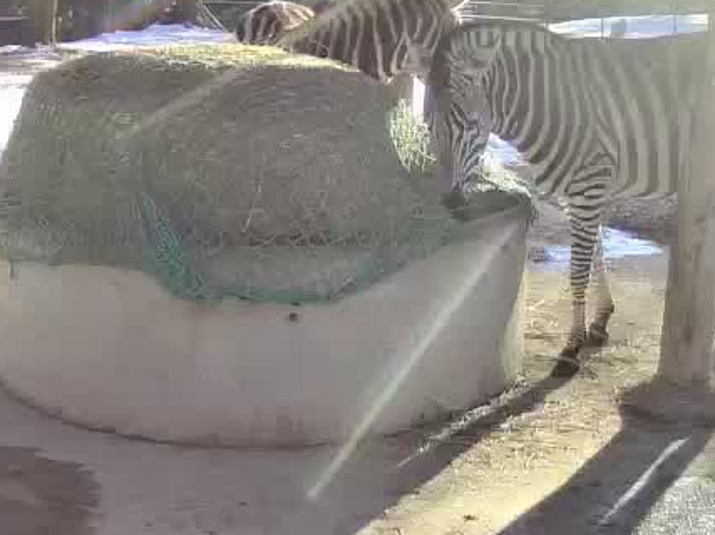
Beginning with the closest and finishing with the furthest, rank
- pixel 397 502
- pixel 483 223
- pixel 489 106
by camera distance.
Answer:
pixel 397 502 < pixel 483 223 < pixel 489 106

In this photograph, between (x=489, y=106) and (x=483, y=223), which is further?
(x=489, y=106)

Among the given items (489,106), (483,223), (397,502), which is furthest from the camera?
(489,106)

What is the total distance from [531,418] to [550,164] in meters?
2.11

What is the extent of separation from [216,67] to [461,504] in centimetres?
221

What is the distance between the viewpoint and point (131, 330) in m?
5.81

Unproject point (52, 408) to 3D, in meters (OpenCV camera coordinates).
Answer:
(-1.38, 0.64, 6.11)

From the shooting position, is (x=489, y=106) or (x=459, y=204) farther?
(x=489, y=106)

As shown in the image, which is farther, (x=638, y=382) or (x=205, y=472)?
(x=638, y=382)

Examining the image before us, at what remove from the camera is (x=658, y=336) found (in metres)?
7.86

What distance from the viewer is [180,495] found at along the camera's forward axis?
17.3 ft

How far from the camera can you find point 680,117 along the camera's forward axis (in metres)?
8.16

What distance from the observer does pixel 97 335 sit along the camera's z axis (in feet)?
19.4

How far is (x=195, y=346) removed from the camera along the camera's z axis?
18.9ft

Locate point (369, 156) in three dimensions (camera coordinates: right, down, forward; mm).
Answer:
(43, -493, 6097)

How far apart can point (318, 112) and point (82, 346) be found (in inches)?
57.7

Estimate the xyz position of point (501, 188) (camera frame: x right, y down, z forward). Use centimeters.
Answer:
(71, -41, 715)

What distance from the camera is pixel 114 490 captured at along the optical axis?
5290 millimetres

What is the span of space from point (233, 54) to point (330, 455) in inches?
77.9

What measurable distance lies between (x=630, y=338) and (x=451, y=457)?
87.1 inches

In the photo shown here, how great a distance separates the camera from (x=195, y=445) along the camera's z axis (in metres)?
5.83

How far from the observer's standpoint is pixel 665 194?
8291mm

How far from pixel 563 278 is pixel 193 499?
4399 millimetres
